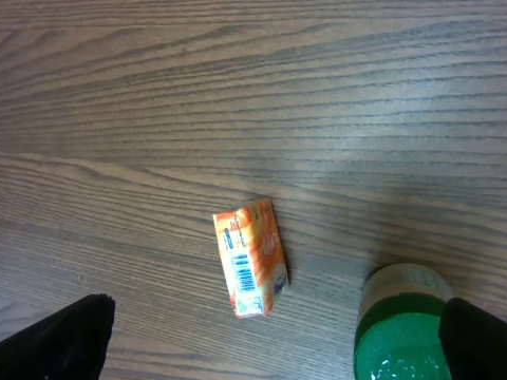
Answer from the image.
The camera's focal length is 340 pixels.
(1) What's the end-to-end length of the orange pack at (249, 243)? Report lengths in m. Reply in plain English.
Solution: Best guess, 0.072 m.
